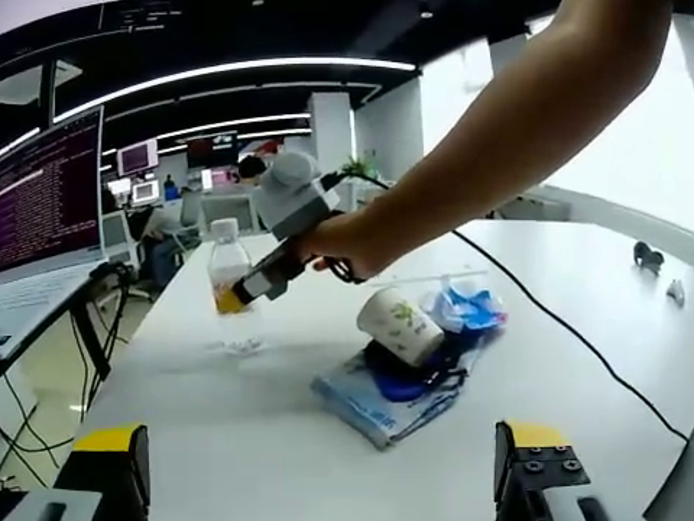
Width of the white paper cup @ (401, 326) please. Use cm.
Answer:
To grasp the white paper cup @ (401, 326), the gripper must open about 5.7 cm.
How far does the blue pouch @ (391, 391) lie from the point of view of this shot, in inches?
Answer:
Seen from the camera, the blue pouch @ (391, 391) lies at a depth of 12.0 in.
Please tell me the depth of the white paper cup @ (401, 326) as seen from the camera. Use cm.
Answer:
The camera sees the white paper cup @ (401, 326) at a depth of 31.5 cm.
